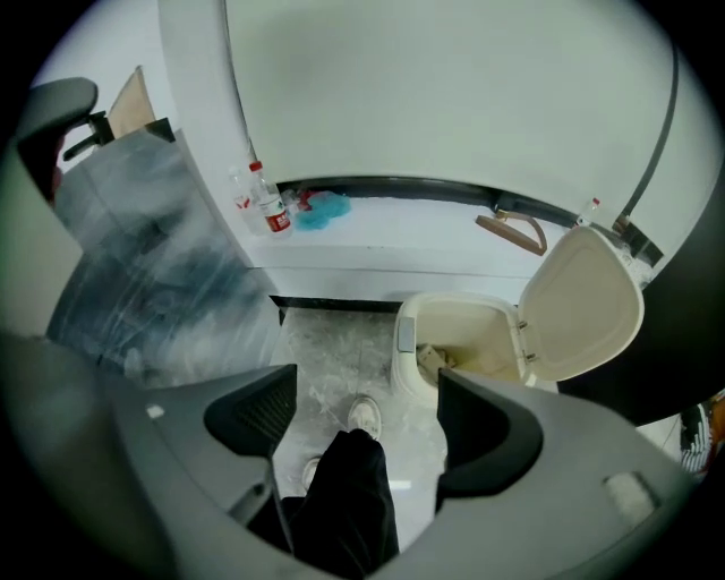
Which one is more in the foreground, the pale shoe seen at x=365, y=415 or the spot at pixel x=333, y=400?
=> The pale shoe seen at x=365, y=415
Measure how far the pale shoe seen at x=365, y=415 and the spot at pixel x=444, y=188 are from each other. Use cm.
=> 86 cm
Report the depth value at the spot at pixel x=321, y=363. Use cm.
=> 63 cm
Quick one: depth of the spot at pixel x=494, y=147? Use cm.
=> 35 cm
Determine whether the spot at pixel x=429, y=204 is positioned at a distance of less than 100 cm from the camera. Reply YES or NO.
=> YES
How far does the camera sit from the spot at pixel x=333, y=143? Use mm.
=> 412 mm
